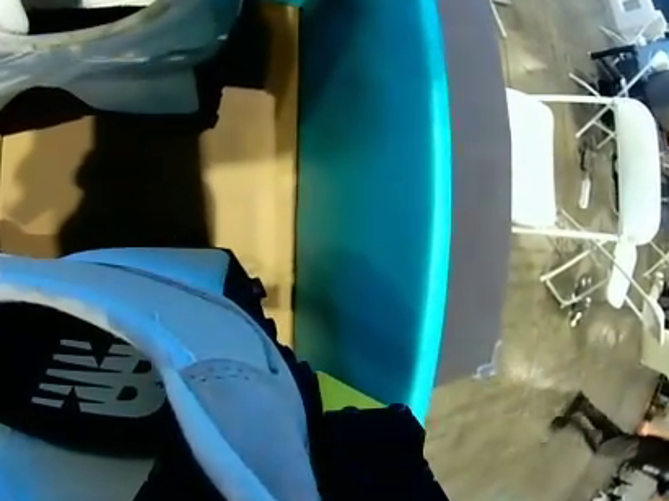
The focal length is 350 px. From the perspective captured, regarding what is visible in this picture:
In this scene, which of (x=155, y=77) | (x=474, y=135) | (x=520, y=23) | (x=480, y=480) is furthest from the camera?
(x=480, y=480)

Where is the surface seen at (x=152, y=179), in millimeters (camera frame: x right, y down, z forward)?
(-112, -44, 189)

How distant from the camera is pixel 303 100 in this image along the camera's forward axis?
21.2 cm

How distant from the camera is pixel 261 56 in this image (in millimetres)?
206

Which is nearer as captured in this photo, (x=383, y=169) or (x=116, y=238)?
(x=383, y=169)

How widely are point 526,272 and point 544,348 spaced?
61.0cm

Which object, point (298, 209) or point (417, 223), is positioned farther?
point (298, 209)

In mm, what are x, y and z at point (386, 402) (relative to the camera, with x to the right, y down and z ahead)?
(23, 63, 132)

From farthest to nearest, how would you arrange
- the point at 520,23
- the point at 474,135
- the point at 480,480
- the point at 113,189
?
the point at 480,480
the point at 520,23
the point at 474,135
the point at 113,189

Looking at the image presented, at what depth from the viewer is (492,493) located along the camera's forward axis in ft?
6.098

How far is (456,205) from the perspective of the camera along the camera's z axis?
0.973 ft

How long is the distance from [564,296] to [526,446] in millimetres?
1113

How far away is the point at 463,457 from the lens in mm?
1581

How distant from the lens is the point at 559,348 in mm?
1869

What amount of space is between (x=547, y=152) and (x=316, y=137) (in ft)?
3.336

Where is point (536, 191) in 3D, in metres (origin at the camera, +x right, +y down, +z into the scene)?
(0.601, -0.168, 0.881)

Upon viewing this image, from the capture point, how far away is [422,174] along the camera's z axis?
11.2 cm

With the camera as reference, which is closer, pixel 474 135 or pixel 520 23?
pixel 474 135

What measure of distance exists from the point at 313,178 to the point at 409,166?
0.093 m

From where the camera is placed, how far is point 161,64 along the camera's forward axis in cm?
13.5

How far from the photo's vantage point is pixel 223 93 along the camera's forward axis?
0.200m

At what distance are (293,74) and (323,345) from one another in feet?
0.593

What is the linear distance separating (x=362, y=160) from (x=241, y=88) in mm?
113
